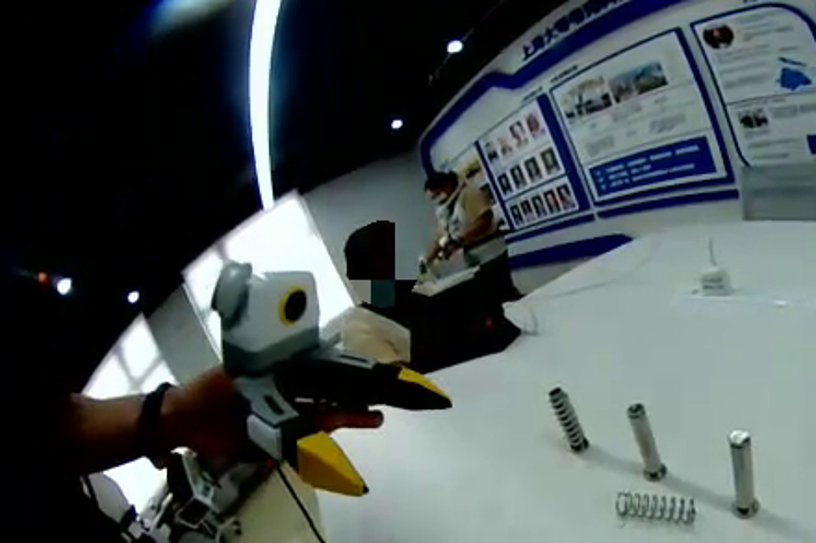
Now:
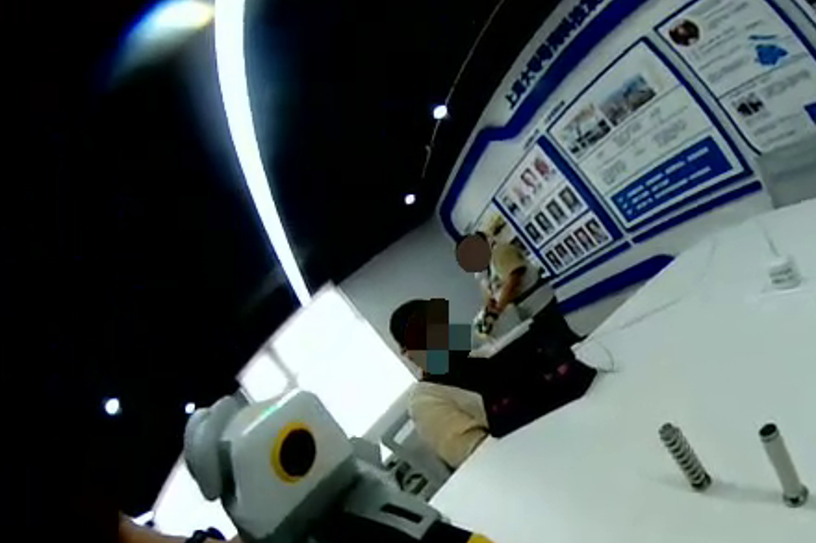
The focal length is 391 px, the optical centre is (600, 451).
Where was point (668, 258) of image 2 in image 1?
[625, 239]
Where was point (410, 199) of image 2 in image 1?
[397, 124]
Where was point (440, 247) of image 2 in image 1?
[412, 178]
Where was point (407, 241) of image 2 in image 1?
[381, 165]
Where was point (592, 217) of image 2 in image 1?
[565, 183]
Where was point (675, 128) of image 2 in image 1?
[674, 120]
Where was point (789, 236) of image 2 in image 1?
[732, 249]
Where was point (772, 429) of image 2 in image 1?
[639, 408]
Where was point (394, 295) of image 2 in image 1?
[356, 216]
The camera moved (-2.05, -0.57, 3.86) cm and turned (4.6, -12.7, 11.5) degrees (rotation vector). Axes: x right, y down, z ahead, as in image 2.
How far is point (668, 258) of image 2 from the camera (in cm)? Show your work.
In image 1: (625, 239)
Lens distortion: too large to triangulate
Depth ≈ 258.8 cm
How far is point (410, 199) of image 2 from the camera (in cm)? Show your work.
In image 1: (397, 124)
Lens distortion: too large to triangulate
Depth ≈ 326.7 cm
